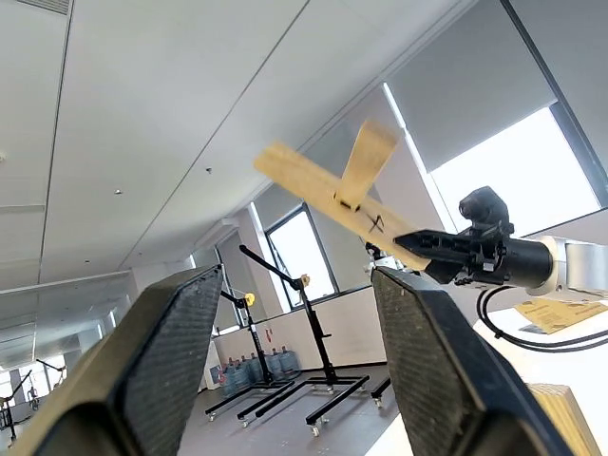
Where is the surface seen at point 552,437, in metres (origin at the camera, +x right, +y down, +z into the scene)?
(0.046, 0.035, 0.052)

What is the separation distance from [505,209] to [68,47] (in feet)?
6.940

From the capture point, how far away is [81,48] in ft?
4.948

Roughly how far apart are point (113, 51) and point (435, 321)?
2164 mm

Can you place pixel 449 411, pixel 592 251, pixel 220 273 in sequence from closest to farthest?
pixel 449 411 → pixel 220 273 → pixel 592 251

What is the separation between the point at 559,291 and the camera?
271 millimetres

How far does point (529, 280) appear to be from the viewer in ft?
0.903

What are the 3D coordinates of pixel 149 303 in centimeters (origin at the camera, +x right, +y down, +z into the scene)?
(-3.4, 1.2, 6.3)

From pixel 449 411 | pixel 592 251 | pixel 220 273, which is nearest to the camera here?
pixel 449 411

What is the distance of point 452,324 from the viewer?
0.063m

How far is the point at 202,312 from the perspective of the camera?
0.259 feet

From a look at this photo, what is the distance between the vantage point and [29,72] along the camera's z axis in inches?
60.12

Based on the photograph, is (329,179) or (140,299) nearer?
(140,299)

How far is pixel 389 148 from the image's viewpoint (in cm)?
21.3

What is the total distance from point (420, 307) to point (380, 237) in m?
0.210

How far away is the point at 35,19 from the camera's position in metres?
1.300

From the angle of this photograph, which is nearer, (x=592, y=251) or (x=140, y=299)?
(x=140, y=299)

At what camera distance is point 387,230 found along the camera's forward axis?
0.271m

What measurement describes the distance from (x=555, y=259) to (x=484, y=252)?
0.067 metres

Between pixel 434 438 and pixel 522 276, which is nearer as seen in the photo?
pixel 434 438

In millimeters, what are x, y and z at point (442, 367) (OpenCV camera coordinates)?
(29, 25, 61)

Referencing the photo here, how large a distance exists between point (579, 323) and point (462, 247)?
890mm
